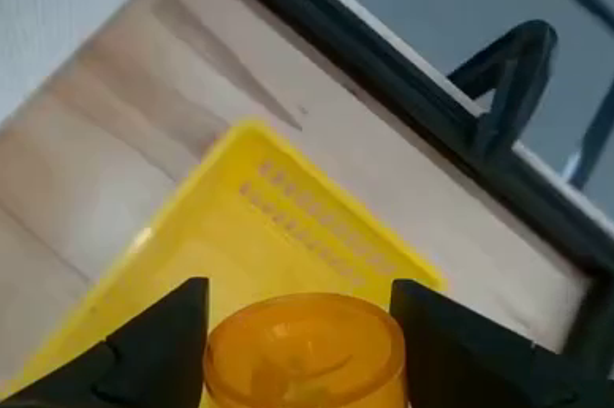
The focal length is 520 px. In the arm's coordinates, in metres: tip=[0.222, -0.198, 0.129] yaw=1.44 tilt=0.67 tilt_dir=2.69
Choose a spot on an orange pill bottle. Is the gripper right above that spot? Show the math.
Orange pill bottle: at (303, 375)
Spot straight below the gripper: (302, 300)
Offset right in the picture ≈ -0.006 m
Offset up in the picture ≈ -0.015 m
Picture right, in the arm's axes = (cos(yaw), sin(yaw)) = (cos(1.44), sin(1.44)) = (0.130, 0.991)
Picture up, in the arm's axes = (-sin(yaw), cos(yaw)) = (-0.991, 0.130)
Move = offset right × picture right + offset up × picture up = -0.006 × (0.130, 0.991) + (-0.015) × (-0.991, 0.130) = (0.014, -0.008) m
New position = tip + move = (0.222, -0.198) + (0.014, -0.008) = (0.236, -0.206) m
Length of the move = √(0.014² + (-0.008)²) = 0.016 m
Lined up (within 0.02 m)? 0.016 < 0.02, so yes
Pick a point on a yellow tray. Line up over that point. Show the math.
Yellow tray: at (252, 225)
Spot straight below the gripper: (302, 300)
Offset right in the picture ≈ 0.023 m, after correcting for the viewing angle (in raw pixels, the point is left of the landing spot)
Offset up in the picture ≈ 0.050 m
Picture right, in the arm's axes = (cos(yaw), sin(yaw)) = (cos(1.44), sin(1.44)) = (0.130, 0.991)
Picture up, in the arm's axes = (-sin(yaw), cos(yaw)) = (-0.991, 0.130)
Move = offset right × picture right + offset up × picture up = 0.023 × (0.130, 0.991) + 0.050 × (-0.991, 0.130) = (-0.047, 0.029) m
New position = tip + move = (0.222, -0.198) + (-0.047, 0.029) = (0.175, -0.169) m
Length of the move = √((-0.047)² + 0.029²) = 0.055 m
Lined up to begin with (within 0.02 m)? 0.055 ≥ 0.02, so no
